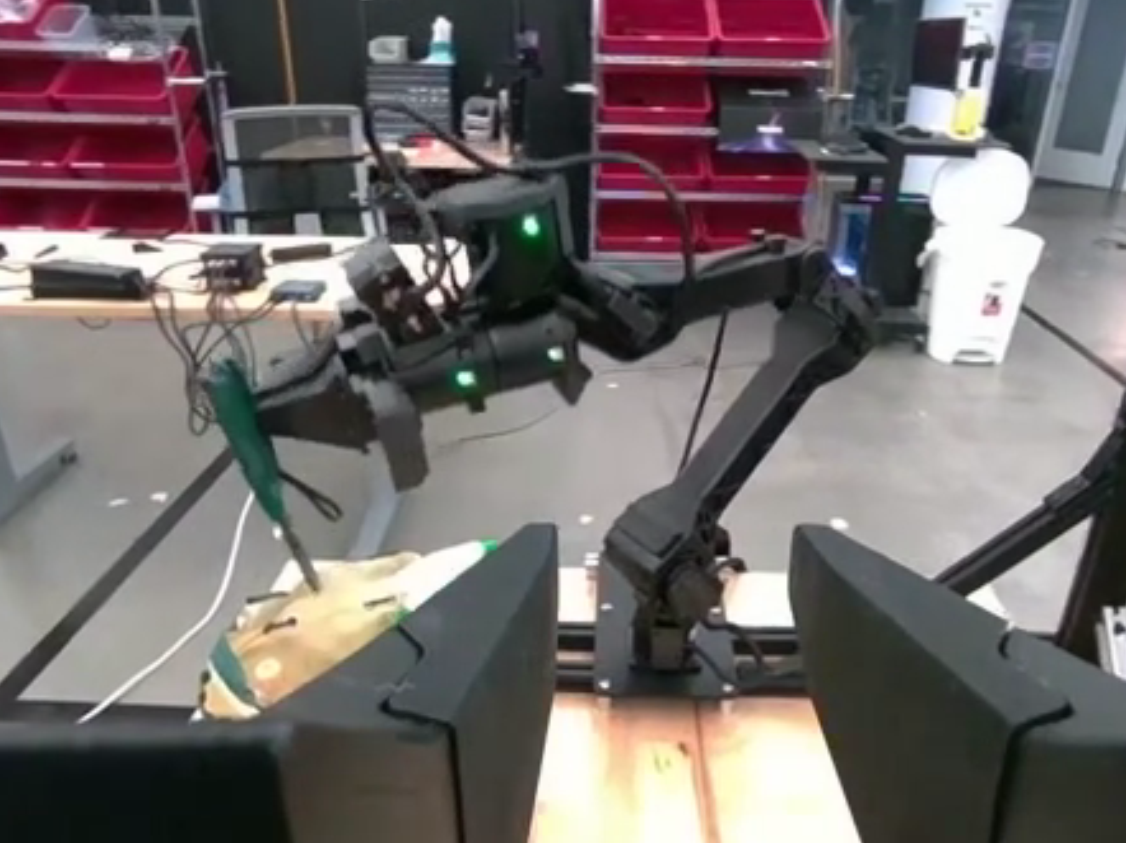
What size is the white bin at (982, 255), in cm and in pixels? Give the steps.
Physical size ≈ 60.2 cm
Edges: (984, 227), (984, 362)
Size in pixels = 362 - 227 = 135 px
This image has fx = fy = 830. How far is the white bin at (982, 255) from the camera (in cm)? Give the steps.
Distance = focal length · physical size / size in pixels = 830 · 60.2 / 135 = 370.1 cm
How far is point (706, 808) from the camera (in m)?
0.62
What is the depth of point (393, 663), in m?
0.07
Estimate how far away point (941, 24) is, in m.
3.46
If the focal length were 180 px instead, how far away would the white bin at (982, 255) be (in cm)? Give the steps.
Distance = focal length · physical size / size in pixels = 180 · 60.2 / 135 = 80.3 cm
